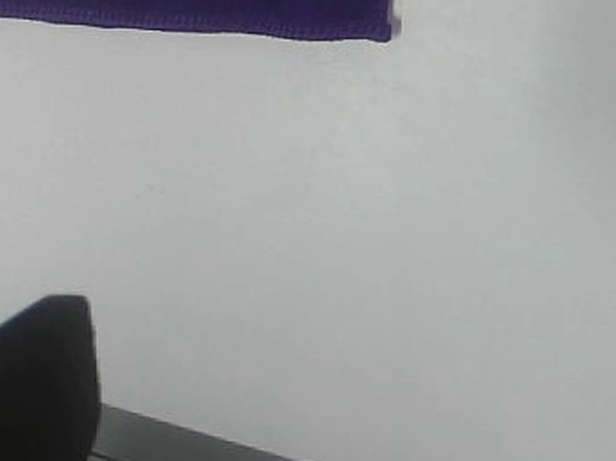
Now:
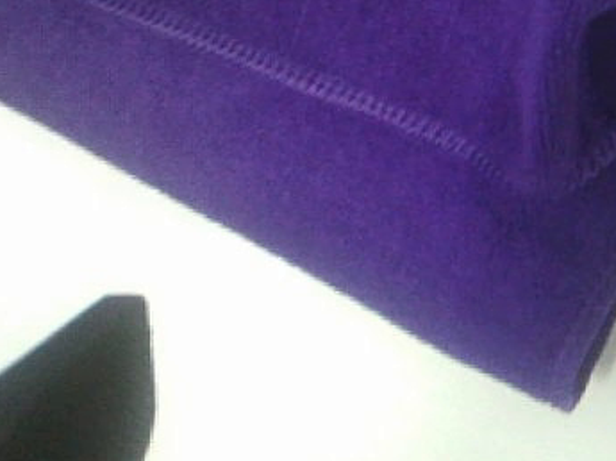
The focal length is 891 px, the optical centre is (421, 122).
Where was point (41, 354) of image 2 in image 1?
on the gripper
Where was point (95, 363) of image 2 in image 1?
on the gripper
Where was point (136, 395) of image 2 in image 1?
on the gripper
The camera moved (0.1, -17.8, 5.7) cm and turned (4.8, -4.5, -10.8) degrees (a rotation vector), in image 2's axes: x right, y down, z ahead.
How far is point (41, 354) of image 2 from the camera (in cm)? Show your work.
Match in image 1: it moves with the camera, so can't triangulate
Depth ≈ 9.9 cm
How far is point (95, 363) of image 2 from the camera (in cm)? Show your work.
Match in image 1: it moves with the camera, so can't triangulate
Depth ≈ 10.0 cm
